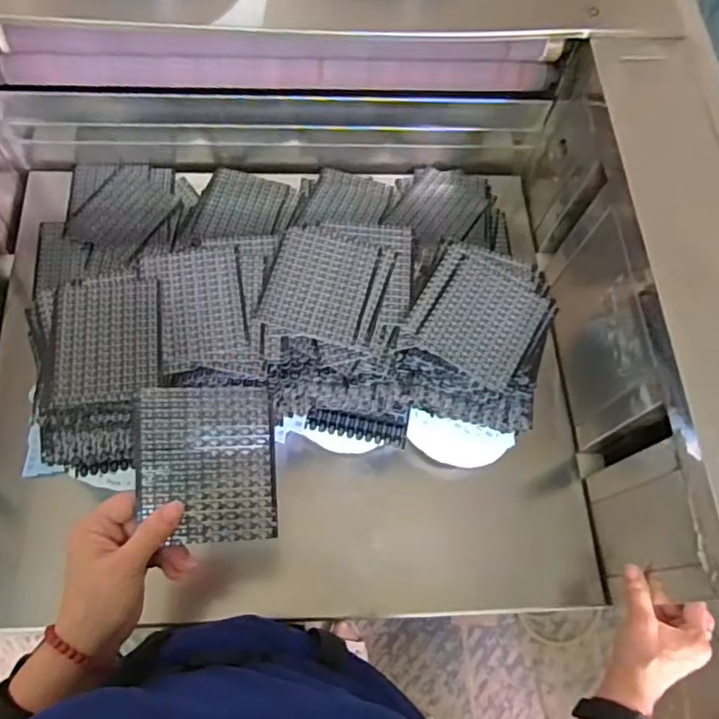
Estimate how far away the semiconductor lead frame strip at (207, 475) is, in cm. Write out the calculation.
Endpoints: (206, 387), (206, 544)
Actual span: about 12.0 cm
Span in the image = 544 - 387 = 157 px
Focal length: about 580 px
Depth = focal length * actual span / span in the image = 580 * 12.0 / 157 = 44.3 cm
